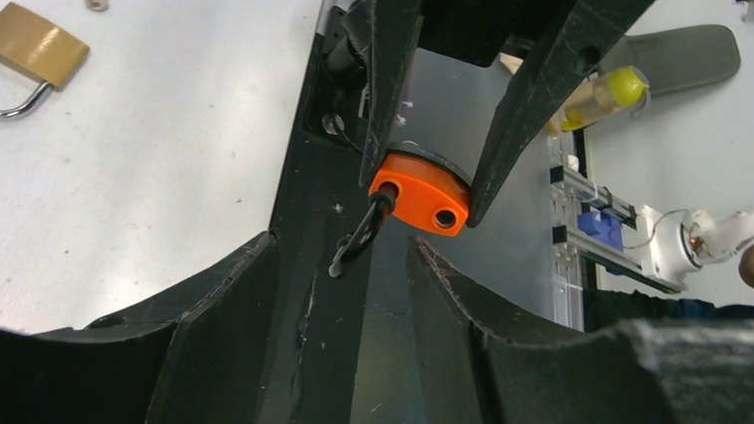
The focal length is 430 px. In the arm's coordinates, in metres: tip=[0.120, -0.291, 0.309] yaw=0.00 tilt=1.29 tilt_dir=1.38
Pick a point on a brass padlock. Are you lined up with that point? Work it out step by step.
Brass padlock: at (23, 55)
Going straight down, the gripper lands at: (341, 243)
Error right in the image ≈ -0.146 m
Error up in the image ≈ 0.192 m
Image right, in the arm's axes = (cos(yaw), sin(yaw)) = (cos(0.00), sin(0.00)) = (1.000, 0.000)
Image up, in the arm's axes = (-sin(yaw), cos(yaw)) = (0.000, 1.000)
Move = error right × image right + error up × image up = -0.146 × (1.000, 0.000) + 0.192 × (0.000, 1.000) = (-0.146, 0.192) m
Goal = tip + move = (0.120, -0.291) + (-0.146, 0.192) = (-0.026, -0.099) m
Distance to move = √((-0.146)² + 0.192²) = 0.241 m
Lined up (within 0.02 m)? 0.241 ≥ 0.02, so no
